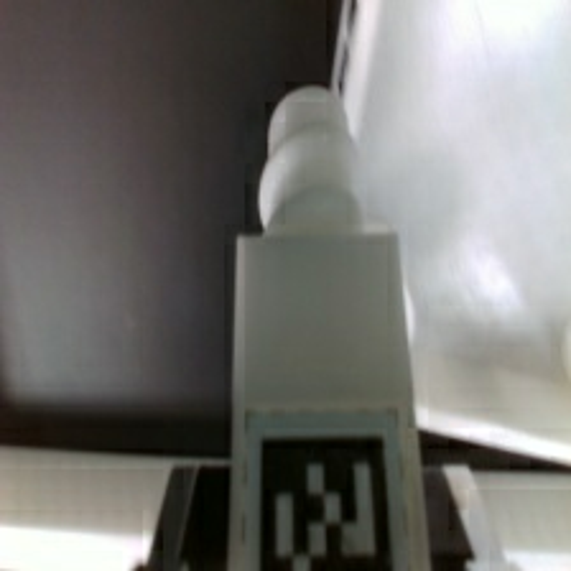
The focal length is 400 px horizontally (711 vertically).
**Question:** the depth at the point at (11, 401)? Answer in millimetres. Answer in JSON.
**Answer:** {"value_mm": 209}

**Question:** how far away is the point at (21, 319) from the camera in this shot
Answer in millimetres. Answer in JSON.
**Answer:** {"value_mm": 194}

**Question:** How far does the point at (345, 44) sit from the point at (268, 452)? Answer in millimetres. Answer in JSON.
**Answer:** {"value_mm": 113}

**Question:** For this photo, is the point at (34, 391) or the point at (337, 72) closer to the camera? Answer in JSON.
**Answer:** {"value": "point at (337, 72)"}

